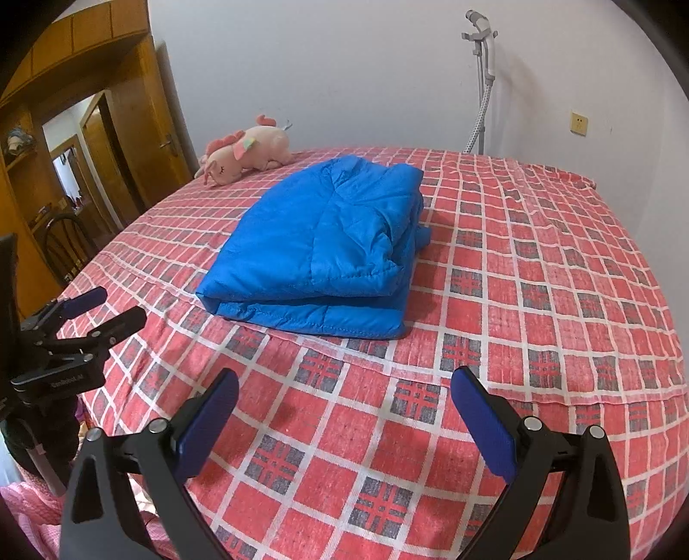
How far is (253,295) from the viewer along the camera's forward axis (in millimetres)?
243

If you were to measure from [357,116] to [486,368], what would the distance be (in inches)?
47.05

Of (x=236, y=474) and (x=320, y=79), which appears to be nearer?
(x=236, y=474)

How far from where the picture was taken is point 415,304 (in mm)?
282

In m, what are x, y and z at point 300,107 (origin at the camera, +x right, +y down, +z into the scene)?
(-0.220, -0.929, 1.074)

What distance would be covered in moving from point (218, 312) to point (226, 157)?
0.600 meters

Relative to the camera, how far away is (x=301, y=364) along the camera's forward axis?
24.8 cm

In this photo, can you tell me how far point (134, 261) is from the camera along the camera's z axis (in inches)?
18.29

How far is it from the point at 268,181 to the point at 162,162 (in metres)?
1.663

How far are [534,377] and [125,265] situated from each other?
760 millimetres

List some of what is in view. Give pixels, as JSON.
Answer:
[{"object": "chair", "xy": [65, 244]}]

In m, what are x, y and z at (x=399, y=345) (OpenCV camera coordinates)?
(0.053, 0.051, 0.249)

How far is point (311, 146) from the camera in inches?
48.07

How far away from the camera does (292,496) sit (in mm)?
159

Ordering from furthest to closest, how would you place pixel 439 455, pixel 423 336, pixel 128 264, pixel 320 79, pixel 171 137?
pixel 171 137
pixel 320 79
pixel 128 264
pixel 423 336
pixel 439 455

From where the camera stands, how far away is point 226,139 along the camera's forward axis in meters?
0.649

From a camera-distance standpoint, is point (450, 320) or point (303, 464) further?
point (450, 320)

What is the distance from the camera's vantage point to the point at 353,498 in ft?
0.509
